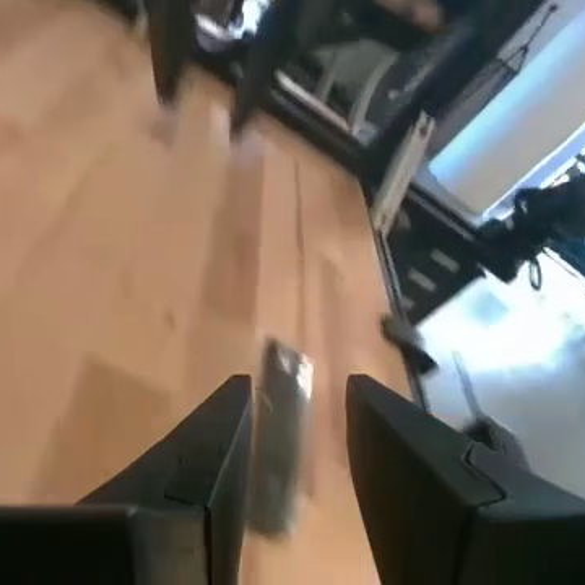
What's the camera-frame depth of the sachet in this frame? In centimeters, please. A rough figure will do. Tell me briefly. Looks like 29 cm.
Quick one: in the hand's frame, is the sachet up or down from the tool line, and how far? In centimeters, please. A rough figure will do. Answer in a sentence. It's 11 cm down.
